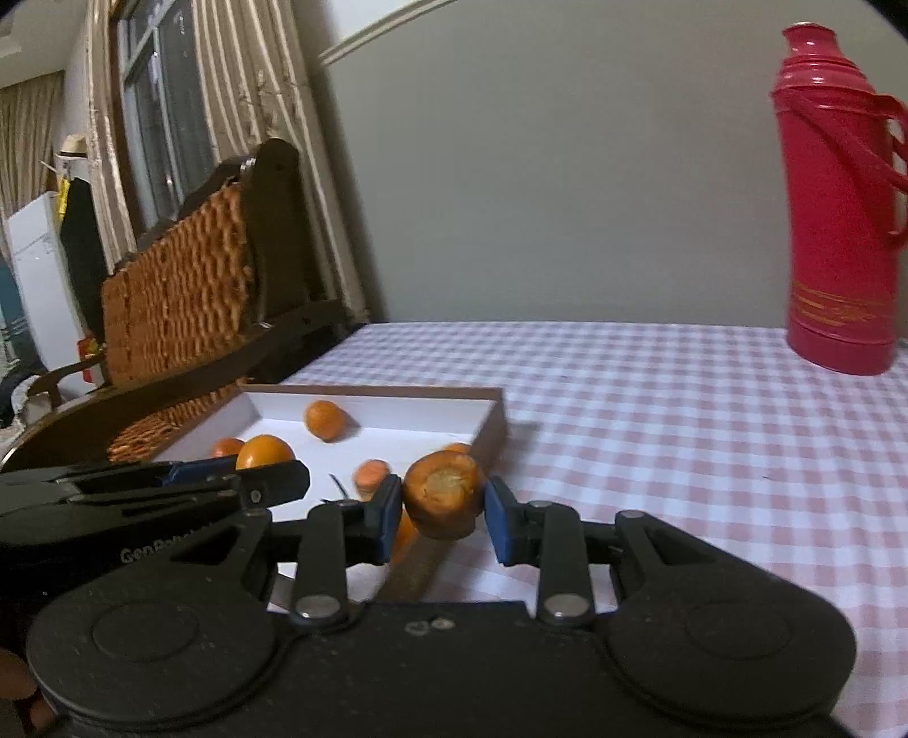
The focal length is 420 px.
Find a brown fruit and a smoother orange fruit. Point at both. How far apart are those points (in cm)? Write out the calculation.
Brown fruit: at (326, 421), depth: about 39.0 cm
Smoother orange fruit: at (263, 449), depth: about 19.1 cm
Offset in the image plane: about 2.3 cm
Depth offset = 39.0 - 19.1 = 19.9 cm
Total distance = sqrt(offset in the image plane^2 + depth offset^2) = sqrt(2.3^2 + 19.9^2) = 20.0 cm
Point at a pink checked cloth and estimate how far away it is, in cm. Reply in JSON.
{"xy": [780, 460], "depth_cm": 23.0}
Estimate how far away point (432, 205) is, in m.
0.65
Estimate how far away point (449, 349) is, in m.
0.57
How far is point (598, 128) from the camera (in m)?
0.46
